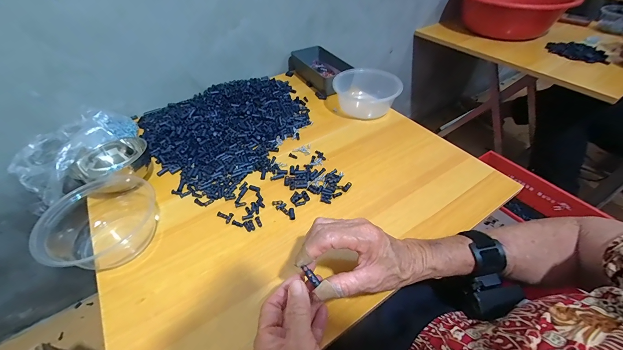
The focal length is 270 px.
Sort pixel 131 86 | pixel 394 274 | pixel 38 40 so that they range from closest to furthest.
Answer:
pixel 394 274
pixel 38 40
pixel 131 86

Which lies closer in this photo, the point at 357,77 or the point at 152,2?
the point at 152,2

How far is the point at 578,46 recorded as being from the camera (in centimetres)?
76.7

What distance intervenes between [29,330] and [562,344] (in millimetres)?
1185

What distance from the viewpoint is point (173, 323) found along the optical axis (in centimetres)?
30.8

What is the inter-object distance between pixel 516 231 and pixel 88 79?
73.6 cm

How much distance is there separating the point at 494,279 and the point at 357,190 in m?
0.21

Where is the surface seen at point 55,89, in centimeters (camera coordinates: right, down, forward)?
(-46.5, -15.5, 49.5)

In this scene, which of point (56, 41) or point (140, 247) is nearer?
point (140, 247)

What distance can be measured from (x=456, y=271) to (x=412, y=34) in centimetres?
93.5

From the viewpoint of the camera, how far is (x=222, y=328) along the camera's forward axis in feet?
1.00

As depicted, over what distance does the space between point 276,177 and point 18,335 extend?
932 mm

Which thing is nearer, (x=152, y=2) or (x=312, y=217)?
(x=312, y=217)

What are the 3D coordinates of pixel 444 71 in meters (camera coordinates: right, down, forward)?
(0.580, -0.452, 1.188)

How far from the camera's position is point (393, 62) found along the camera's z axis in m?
1.01

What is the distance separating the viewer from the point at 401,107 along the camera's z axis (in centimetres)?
121.1

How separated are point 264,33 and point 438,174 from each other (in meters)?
0.52

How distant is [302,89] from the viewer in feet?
2.23

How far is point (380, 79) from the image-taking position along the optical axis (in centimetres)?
62.0

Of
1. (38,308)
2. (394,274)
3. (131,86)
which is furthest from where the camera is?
(38,308)

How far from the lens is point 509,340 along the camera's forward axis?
22.8 centimetres

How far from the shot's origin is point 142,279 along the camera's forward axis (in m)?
0.34

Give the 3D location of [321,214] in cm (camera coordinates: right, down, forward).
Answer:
(1.5, 6.0, 41.5)
